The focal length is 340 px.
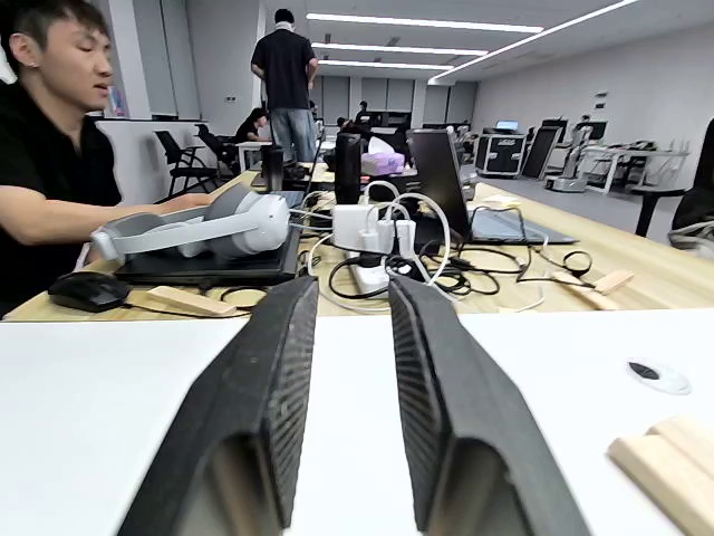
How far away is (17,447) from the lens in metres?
0.241

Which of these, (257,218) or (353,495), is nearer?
(353,495)

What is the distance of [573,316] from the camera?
0.442 meters

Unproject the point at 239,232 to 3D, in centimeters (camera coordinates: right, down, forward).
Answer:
(-16.8, -6.4, 49.4)

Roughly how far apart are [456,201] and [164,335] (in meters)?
0.609

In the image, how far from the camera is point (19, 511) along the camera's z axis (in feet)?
0.656

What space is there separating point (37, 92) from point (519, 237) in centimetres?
105.0

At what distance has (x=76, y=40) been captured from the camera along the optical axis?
66.5 centimetres

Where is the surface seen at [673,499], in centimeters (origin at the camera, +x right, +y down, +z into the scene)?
(20.4, 14.3, 21.3)

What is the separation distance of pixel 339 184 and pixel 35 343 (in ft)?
2.874

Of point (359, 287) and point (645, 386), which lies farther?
point (359, 287)

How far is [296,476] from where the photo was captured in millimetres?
68

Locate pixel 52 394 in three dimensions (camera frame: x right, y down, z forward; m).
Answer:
(-0.258, 0.102, 0.288)

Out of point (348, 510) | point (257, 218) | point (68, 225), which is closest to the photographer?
point (348, 510)

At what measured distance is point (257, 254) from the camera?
53.1 cm

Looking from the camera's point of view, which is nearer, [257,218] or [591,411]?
[591,411]

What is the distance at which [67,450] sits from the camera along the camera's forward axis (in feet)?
0.791

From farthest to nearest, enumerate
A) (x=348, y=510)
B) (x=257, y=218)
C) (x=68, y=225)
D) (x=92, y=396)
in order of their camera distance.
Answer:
(x=68, y=225), (x=257, y=218), (x=92, y=396), (x=348, y=510)

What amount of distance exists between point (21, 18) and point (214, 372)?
3.130ft

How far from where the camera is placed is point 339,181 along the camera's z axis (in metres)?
1.090

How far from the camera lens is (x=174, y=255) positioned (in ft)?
1.767

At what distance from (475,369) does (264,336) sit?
0.133 feet

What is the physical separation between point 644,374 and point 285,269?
44.9 centimetres
